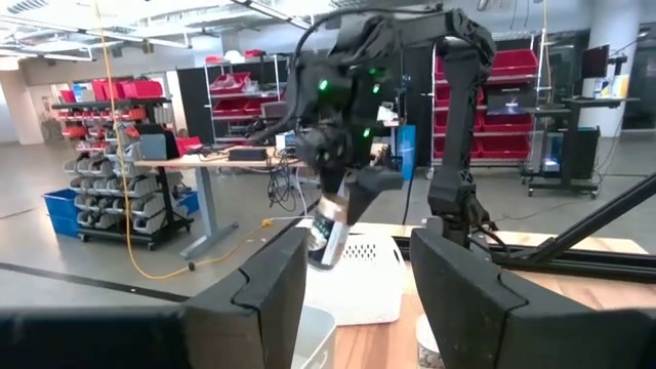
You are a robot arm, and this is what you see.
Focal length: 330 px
<question>For the gripper to back away from the white bin at [318, 353], is the correct image-space direction up or down?</question>
<answer>up</answer>
<question>relative to the white perforated basket at [356, 291], is the white bin at [318, 353] down or up in the photo</question>
<answer>down</answer>
<question>Which lateral direction should the end effector move to get clear of the white bin at [318, 353]?</question>
<answer>right</answer>
